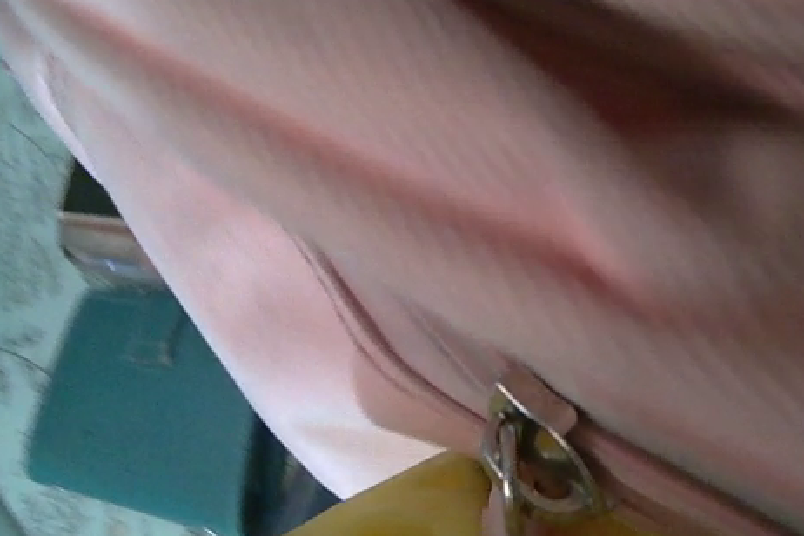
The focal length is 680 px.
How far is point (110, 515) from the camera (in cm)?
26.5
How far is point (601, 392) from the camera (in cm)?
6.9
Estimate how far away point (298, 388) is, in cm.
10.9
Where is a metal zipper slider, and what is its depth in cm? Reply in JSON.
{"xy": [543, 481], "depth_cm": 7.4}
